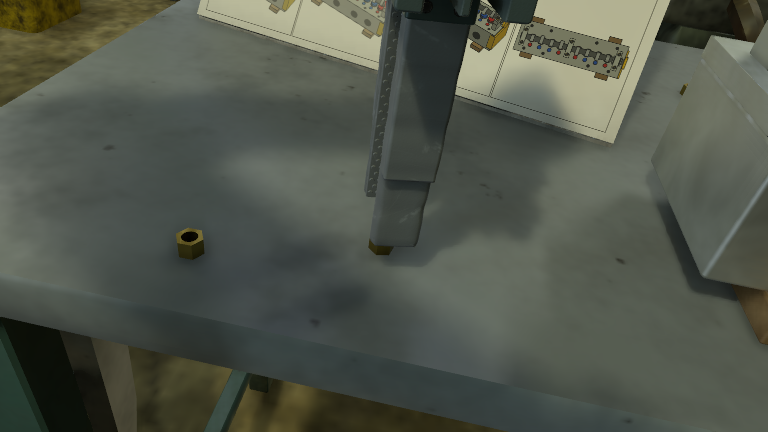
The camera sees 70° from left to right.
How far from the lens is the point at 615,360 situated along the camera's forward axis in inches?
10.83

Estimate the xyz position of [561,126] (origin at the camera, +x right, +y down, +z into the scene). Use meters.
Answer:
(0.149, -0.075, 0.464)

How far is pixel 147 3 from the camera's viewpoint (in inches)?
119.76

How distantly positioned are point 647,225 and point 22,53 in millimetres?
2738

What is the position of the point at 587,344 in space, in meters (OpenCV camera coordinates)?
(0.104, 0.066, 0.281)

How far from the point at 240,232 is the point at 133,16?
301.7cm

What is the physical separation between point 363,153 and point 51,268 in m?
0.208

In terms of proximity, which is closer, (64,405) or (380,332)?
(380,332)

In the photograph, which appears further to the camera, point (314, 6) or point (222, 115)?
point (314, 6)

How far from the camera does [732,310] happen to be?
0.317 meters

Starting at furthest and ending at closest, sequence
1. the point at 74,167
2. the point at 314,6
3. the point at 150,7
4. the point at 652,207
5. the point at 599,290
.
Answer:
the point at 150,7
the point at 314,6
the point at 652,207
the point at 74,167
the point at 599,290

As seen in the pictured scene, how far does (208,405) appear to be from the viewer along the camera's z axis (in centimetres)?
118.7

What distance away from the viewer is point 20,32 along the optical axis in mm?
2535

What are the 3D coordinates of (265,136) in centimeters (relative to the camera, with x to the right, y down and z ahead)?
(-8.6, -5.8, 40.0)

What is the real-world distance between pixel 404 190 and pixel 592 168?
22.5cm

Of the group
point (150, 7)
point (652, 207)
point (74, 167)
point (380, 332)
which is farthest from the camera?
point (150, 7)

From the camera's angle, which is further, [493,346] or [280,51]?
[280,51]

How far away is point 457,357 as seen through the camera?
0.263 m

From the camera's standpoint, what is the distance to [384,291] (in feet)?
0.958

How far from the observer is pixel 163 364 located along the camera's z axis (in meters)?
1.253

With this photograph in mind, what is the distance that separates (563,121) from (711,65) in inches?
5.26

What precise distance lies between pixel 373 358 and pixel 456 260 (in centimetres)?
8.7

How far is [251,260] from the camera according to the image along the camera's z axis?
0.297 metres
